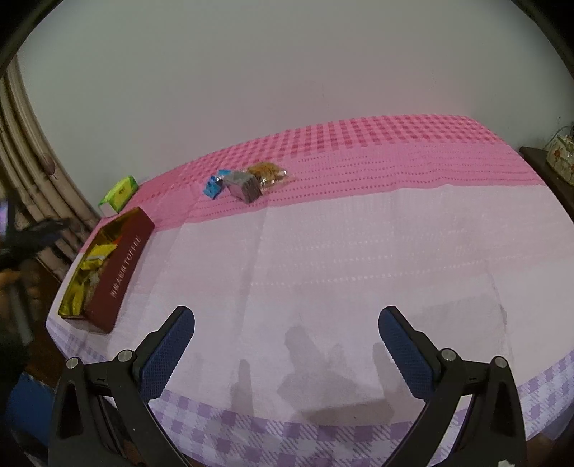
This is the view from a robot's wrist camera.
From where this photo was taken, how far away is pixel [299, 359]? About 15.4 centimetres.
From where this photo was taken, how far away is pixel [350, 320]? About 16.4 centimetres.
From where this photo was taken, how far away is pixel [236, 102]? About 43.7 centimetres.
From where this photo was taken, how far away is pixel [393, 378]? About 12.2 centimetres.
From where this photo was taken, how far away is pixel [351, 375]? About 13.4 centimetres.
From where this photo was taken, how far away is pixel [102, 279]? About 23.7 centimetres.
